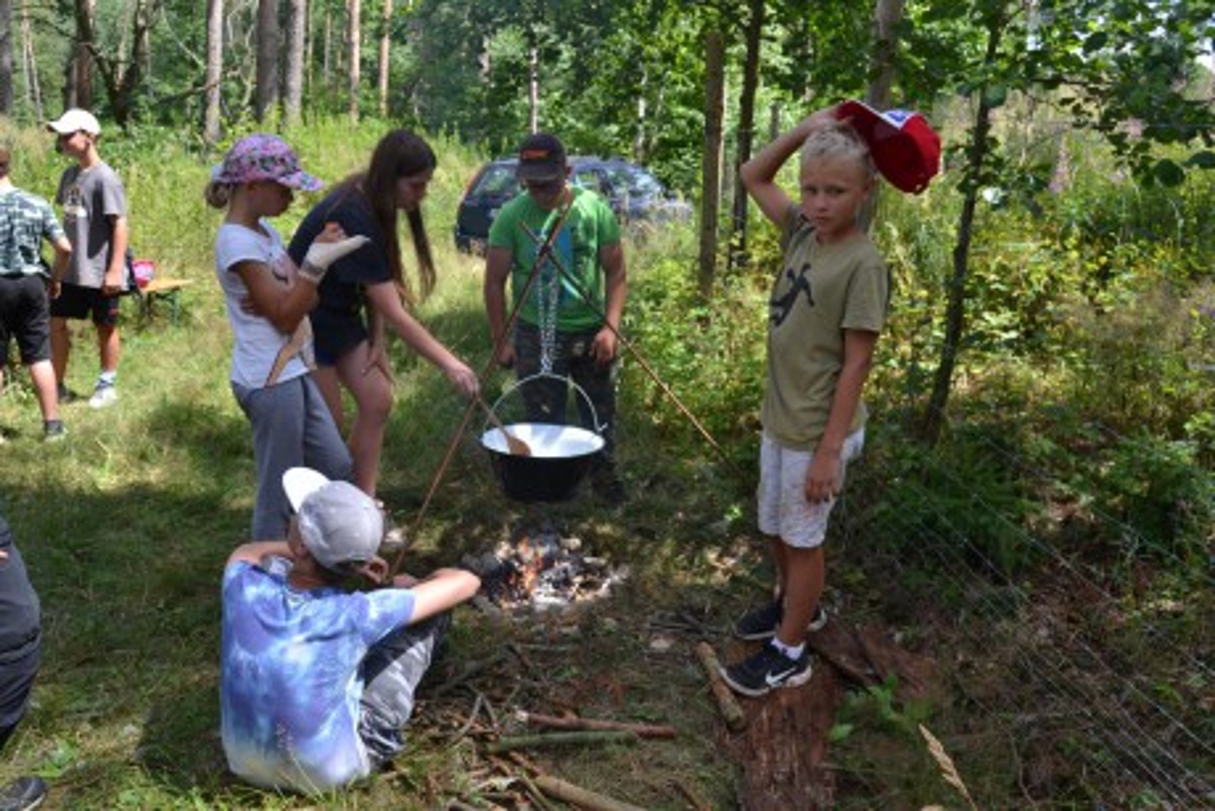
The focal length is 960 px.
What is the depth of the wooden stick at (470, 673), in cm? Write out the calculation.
Opposite edges: (434, 692), (506, 651)
True size ≈ 29.6 cm
Size in the image = sqrt((506 - 434)^2 + (692 - 651)^2) = 83 px
Distance from the camera = focal length * true size / size in the image = 960 * 29.6 / 83 = 342.4 cm
